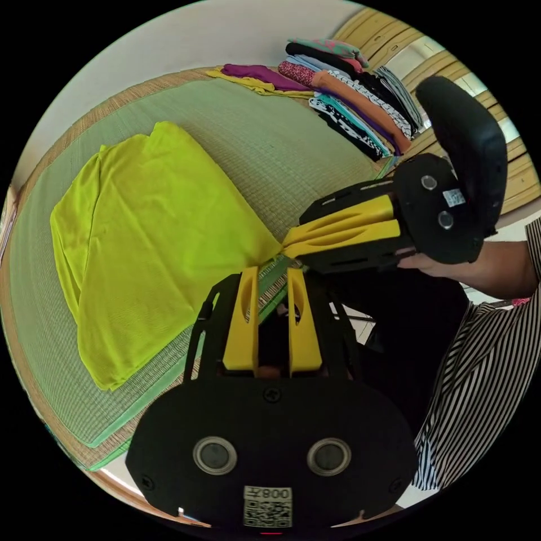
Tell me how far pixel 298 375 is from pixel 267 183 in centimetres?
26.1

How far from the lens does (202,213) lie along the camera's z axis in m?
0.17

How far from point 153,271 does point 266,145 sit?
0.31 m

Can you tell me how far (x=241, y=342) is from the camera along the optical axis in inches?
2.78

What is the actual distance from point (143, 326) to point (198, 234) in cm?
12.4

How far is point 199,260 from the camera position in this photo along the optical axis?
16.5cm

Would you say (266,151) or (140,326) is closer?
(140,326)

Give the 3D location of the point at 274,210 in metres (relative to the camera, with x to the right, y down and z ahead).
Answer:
(0.003, -0.097, 0.228)

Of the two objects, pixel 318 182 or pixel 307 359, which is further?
pixel 318 182

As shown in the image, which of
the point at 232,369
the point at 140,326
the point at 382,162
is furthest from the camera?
the point at 382,162

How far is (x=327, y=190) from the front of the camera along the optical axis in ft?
0.89

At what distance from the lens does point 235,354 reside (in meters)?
0.07

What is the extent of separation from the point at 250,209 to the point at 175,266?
4.31 inches

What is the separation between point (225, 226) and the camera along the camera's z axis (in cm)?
17.2

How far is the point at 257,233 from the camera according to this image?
0.584 feet

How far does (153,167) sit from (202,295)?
20.5 cm

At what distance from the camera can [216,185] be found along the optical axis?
171 millimetres

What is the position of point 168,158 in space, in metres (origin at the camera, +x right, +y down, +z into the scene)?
(-0.154, -0.172, 0.165)

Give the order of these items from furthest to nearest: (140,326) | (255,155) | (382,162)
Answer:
(382,162), (255,155), (140,326)

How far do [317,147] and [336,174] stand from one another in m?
0.10

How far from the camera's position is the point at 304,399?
0.04 m

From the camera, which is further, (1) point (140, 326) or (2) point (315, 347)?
(1) point (140, 326)

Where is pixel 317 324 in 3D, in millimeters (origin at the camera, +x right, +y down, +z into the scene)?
(23, 26, 78)
